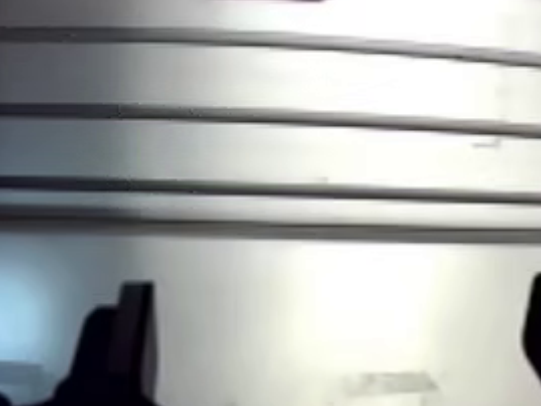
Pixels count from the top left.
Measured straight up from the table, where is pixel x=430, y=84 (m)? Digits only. 0.000
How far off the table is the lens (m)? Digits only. 0.482
